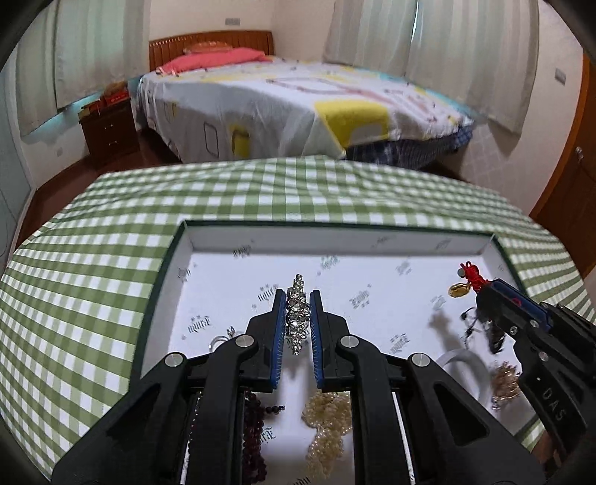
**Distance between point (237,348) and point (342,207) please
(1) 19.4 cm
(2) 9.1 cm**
1

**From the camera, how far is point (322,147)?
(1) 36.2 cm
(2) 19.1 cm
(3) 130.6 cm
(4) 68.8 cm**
1

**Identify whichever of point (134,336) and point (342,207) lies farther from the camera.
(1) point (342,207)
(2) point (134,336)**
1

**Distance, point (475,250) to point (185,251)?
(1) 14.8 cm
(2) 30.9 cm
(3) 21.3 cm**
2

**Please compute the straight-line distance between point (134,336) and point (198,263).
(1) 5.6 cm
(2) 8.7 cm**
2

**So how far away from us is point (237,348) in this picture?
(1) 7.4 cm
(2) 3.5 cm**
1

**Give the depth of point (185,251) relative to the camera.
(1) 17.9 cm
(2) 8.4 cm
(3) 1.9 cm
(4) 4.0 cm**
1

